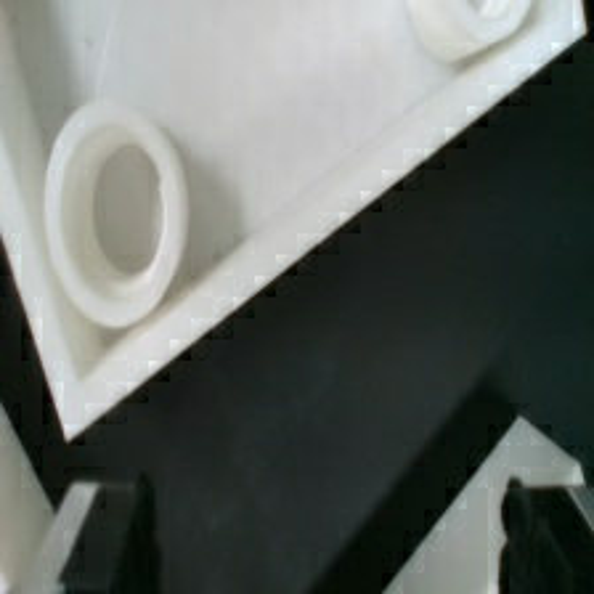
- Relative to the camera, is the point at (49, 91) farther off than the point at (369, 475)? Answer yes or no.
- no
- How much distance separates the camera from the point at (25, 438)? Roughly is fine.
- 5 in
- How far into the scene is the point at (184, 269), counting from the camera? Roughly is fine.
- 5 in
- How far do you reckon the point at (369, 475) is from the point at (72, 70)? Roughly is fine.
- 5 in
